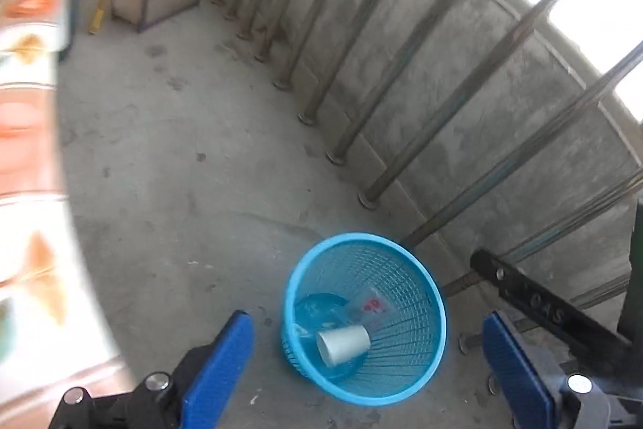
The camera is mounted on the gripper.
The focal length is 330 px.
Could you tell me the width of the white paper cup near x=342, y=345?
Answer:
Approx. 64 millimeters
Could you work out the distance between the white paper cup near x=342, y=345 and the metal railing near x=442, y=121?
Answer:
Approx. 438 millimeters
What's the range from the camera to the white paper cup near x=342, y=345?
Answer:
Approx. 539 millimeters
